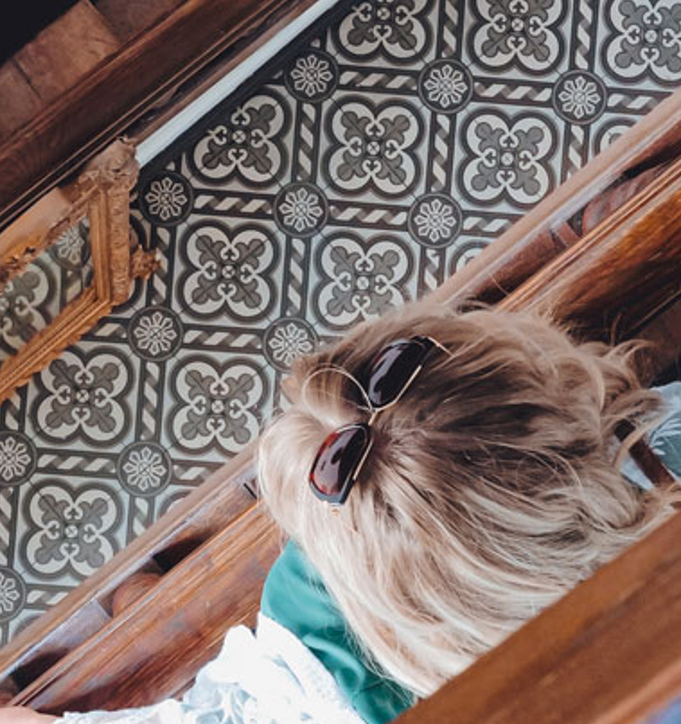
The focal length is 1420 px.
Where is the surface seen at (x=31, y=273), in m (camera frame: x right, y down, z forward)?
(-0.57, -0.16, 2.57)

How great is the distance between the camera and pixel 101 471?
2588mm

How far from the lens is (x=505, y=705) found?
0.47 metres

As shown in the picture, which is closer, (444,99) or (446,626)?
(446,626)

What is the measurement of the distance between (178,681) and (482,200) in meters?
1.42

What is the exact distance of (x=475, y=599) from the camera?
1.08 m

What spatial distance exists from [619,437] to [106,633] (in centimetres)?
61

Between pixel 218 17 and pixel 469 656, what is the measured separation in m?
1.28

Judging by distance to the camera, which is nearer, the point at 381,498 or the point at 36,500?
the point at 381,498

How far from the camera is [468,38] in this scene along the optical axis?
284 centimetres

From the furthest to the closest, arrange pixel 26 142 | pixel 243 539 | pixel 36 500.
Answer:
pixel 36 500, pixel 26 142, pixel 243 539

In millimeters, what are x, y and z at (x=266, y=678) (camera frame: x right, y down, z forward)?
(-65, 279, 1235)

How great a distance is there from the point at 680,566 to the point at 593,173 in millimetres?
996

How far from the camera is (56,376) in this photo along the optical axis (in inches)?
103

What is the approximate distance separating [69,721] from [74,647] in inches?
5.4

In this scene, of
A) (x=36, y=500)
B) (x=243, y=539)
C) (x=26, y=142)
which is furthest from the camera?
(x=36, y=500)

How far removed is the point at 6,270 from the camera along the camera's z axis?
2292 millimetres

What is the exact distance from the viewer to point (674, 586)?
0.46 meters

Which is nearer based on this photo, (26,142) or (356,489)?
(356,489)

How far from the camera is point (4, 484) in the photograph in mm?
2580

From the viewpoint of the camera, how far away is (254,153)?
2.75 m

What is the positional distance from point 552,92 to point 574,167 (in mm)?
164

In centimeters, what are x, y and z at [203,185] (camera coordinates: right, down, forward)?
(-26, -34, 273)
